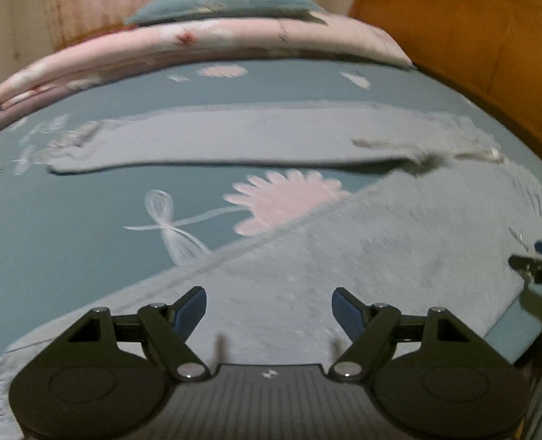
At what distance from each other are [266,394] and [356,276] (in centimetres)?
19.1

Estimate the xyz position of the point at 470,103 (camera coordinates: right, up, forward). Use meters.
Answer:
(0.737, 0.440, 0.705)

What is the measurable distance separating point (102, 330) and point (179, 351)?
0.095 ft

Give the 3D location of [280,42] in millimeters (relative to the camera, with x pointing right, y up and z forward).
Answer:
(34, 616, 774)

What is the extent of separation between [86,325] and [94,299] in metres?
0.164

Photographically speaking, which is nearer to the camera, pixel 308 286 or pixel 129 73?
pixel 308 286

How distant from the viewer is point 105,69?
0.690 metres

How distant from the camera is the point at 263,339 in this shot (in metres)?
0.188

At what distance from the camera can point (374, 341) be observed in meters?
0.070

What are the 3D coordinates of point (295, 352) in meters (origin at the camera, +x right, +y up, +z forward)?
(0.019, -0.099, 0.181)

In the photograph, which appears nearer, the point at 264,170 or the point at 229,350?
the point at 229,350

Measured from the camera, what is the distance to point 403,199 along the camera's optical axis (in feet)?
0.971

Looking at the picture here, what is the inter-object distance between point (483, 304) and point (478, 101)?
91.3cm

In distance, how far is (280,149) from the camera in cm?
37.1

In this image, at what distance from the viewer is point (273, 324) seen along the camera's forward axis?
0.197 metres

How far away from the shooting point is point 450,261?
9.26 inches

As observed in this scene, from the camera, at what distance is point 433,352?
2.34 inches

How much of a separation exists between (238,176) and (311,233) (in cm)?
12.4

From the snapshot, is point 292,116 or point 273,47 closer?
point 292,116

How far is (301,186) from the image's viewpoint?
32.1 cm

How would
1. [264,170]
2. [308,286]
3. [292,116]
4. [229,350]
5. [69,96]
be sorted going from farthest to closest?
[69,96] > [292,116] > [264,170] > [308,286] > [229,350]

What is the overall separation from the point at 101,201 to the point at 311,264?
10.49 inches

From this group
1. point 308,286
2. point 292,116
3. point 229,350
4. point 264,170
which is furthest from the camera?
point 292,116
